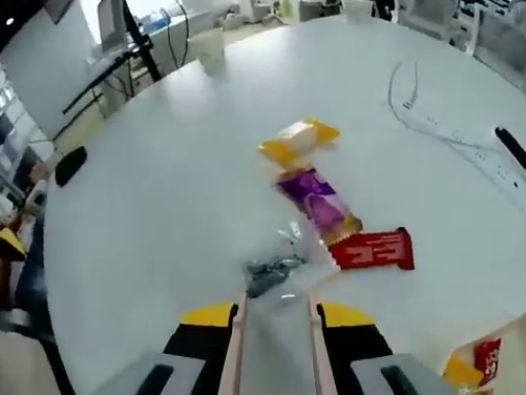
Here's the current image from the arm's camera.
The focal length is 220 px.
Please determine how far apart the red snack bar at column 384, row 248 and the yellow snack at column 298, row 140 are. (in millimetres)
130
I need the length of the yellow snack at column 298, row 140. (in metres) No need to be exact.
0.07
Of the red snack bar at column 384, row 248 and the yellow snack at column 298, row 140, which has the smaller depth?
red snack bar
